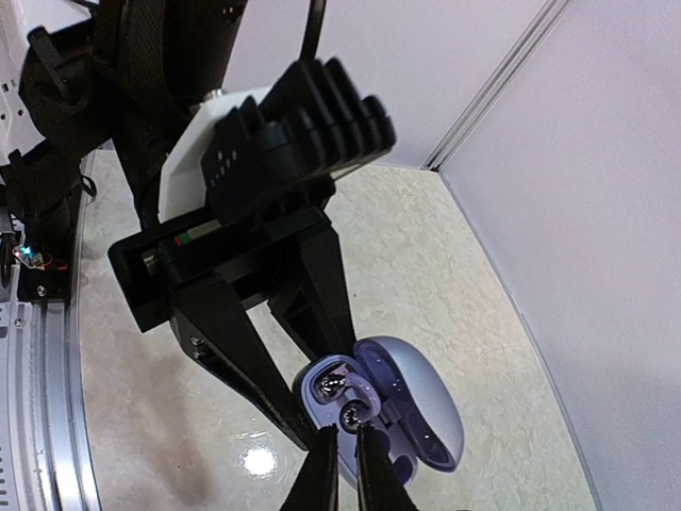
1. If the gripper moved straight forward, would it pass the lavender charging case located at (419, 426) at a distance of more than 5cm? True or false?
false
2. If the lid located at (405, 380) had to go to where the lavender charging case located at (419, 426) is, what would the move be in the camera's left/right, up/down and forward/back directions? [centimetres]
right by 0.6cm, down by 1.8cm and forward by 0.0cm
